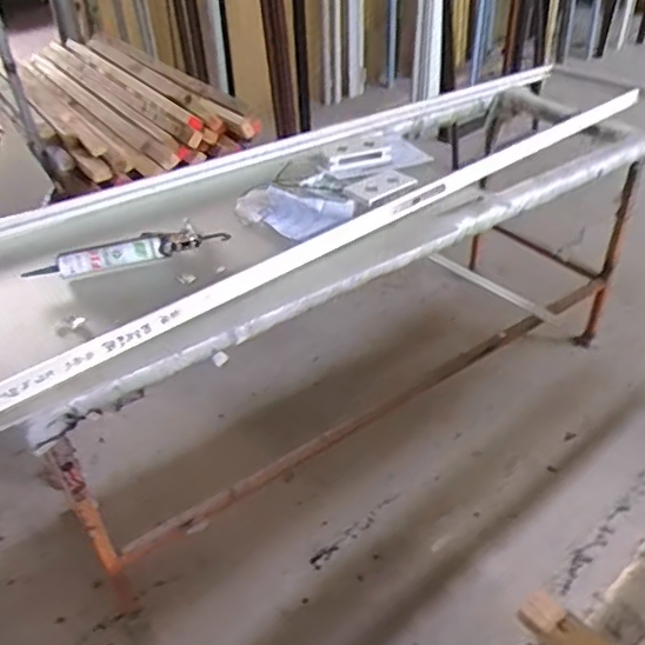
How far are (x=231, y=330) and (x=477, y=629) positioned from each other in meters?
0.994

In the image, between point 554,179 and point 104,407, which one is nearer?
point 104,407

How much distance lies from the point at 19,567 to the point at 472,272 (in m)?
2.023

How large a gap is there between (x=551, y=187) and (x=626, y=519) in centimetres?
97.5

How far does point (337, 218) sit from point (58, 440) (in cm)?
78.3

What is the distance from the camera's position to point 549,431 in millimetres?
2166

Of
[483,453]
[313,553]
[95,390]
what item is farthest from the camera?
[483,453]

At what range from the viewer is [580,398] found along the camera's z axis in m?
2.295

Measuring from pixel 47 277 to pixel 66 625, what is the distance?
0.901m

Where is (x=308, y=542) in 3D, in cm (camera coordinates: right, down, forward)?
(-3.8, 61.9, 185.9)

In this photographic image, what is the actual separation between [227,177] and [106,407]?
85.5 cm

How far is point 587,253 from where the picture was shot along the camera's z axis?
2242 millimetres

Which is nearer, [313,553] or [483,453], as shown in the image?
[313,553]

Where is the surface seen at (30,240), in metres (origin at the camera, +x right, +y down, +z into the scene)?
(-0.724, -0.202, 1.632)

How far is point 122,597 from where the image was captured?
5.639ft

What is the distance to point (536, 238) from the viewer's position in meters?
2.172

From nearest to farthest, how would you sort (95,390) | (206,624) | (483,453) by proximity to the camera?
(95,390) → (206,624) → (483,453)

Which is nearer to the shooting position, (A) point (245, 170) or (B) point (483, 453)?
(A) point (245, 170)

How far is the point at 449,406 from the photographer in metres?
2.089

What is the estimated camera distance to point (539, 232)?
7.096 feet

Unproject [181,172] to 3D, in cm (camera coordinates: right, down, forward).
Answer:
(-40.2, -42.9, 188.6)

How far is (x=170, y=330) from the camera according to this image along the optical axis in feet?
4.177

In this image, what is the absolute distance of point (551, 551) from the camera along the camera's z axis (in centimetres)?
179.5
